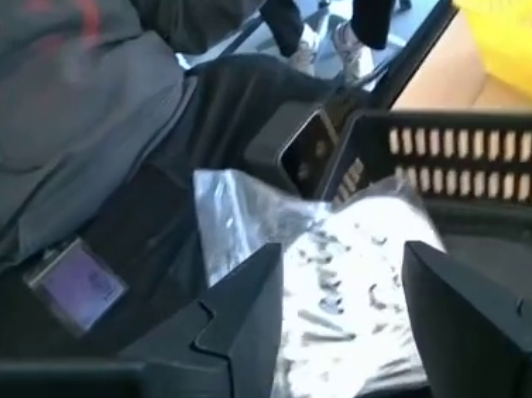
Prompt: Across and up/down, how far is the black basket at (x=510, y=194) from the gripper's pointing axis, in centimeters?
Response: right 8.9 centimeters; down 3.0 centimeters

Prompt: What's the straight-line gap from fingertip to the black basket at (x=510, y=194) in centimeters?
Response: around 14.5 centimeters

